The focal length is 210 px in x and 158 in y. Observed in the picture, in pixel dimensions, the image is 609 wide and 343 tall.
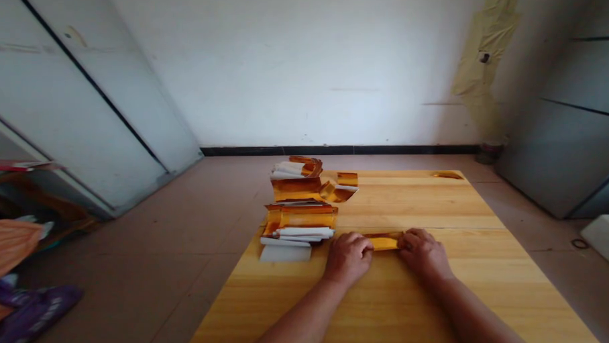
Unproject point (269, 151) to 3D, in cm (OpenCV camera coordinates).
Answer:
(-30.2, -24.6, 202.2)

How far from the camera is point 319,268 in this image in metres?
0.454

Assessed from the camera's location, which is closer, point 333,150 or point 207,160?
point 333,150

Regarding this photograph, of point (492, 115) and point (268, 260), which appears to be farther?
point (492, 115)

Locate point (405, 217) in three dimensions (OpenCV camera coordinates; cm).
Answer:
(25.9, 15.9, 52.0)

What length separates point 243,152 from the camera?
210.9 cm

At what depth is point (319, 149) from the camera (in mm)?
1953

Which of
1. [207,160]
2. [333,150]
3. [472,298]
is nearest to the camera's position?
[472,298]

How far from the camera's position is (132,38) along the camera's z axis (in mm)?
1332

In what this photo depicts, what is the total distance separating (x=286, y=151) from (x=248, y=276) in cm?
159.1

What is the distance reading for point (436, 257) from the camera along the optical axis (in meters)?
0.361

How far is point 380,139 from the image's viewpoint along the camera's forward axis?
5.608 feet

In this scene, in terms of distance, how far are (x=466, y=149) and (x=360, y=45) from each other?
4.654 ft

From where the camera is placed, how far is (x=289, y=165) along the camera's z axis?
672 mm

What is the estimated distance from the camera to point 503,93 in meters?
1.091

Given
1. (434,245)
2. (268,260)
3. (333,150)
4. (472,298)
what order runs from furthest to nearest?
(333,150) > (268,260) > (434,245) > (472,298)

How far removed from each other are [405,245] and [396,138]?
1.467m

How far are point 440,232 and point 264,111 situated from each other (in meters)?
1.569

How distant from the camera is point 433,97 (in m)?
1.353

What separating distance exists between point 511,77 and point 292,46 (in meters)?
1.454

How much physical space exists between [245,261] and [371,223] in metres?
0.289

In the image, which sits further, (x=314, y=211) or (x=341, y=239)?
(x=314, y=211)

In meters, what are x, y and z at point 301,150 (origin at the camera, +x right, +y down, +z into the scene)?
(-0.021, -0.263, 1.962)
